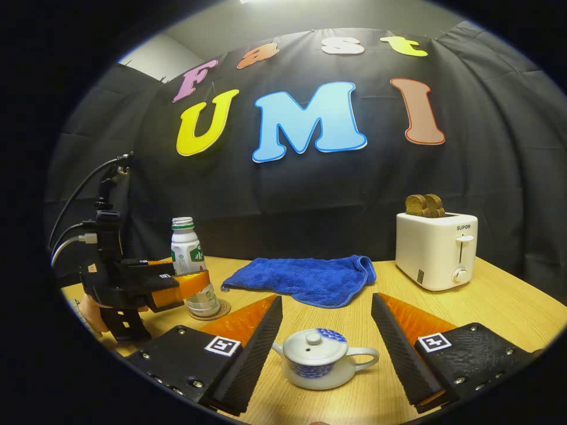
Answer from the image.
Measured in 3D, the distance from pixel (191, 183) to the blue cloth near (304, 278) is 56 cm.
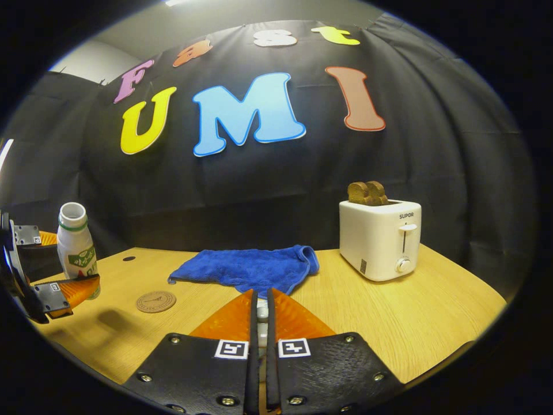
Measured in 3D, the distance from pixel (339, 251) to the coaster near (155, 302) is 48 cm.
